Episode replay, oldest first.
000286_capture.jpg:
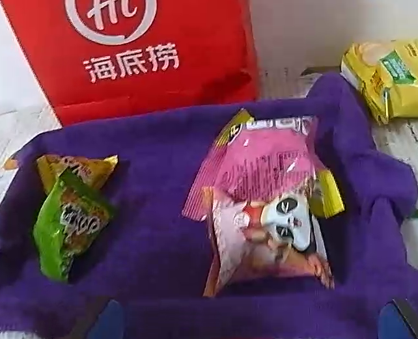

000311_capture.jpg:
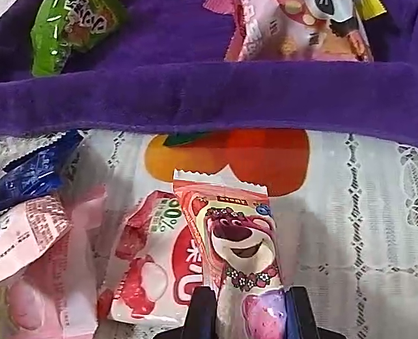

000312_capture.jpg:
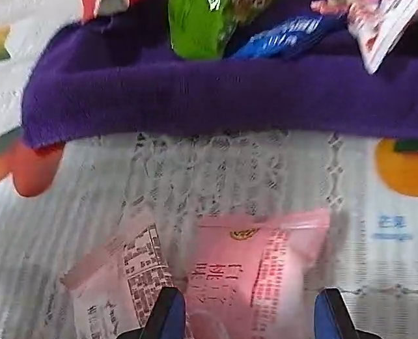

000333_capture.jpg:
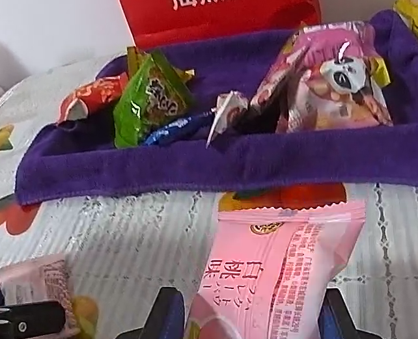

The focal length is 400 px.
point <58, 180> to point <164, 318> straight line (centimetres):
24.4
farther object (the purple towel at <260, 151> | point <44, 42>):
point <44, 42>
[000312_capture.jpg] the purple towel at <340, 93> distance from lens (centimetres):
16.0
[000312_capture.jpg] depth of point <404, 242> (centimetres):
14.3
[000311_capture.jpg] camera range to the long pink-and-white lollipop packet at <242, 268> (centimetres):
11.2
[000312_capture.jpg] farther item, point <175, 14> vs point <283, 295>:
point <175, 14>
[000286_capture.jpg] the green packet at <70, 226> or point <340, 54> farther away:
point <340, 54>
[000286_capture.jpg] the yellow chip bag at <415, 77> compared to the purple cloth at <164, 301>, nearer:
purple cloth
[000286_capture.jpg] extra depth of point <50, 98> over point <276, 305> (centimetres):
18.7
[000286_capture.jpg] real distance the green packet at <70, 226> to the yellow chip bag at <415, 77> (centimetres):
33.9
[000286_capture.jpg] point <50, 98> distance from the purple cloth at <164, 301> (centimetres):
27.7
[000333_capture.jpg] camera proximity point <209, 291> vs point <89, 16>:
point <209, 291>
